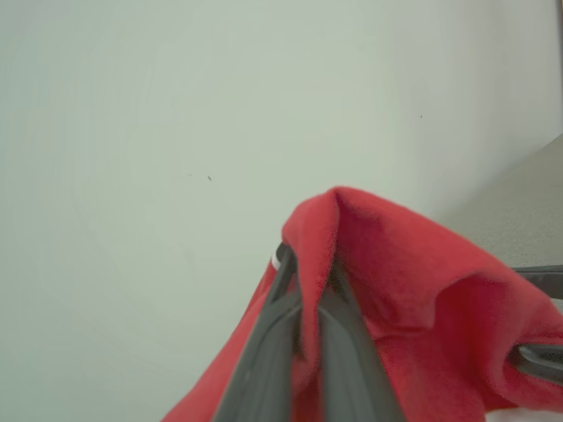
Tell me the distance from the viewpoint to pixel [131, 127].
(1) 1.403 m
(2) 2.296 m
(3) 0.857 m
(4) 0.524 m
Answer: 4
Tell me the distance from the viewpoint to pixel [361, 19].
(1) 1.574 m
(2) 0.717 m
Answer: 2
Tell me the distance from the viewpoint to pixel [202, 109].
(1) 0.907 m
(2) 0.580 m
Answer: 2
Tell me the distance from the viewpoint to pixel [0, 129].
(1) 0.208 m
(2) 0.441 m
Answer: 2
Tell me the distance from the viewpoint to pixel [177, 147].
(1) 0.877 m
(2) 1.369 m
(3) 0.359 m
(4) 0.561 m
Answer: 4
